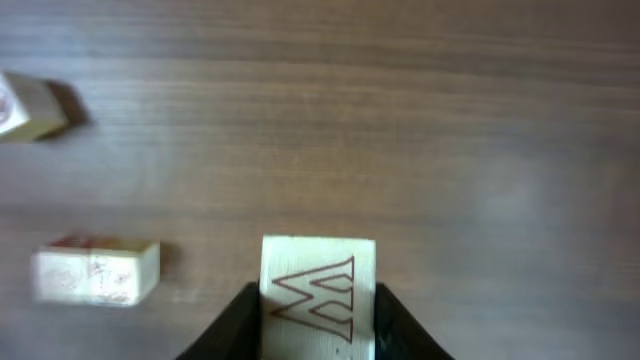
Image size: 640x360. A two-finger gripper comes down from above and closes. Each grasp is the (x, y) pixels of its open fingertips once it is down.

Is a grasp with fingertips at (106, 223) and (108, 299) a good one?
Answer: Yes

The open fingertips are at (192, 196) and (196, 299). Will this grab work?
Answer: No

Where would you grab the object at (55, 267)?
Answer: [[45, 235], [170, 290]]

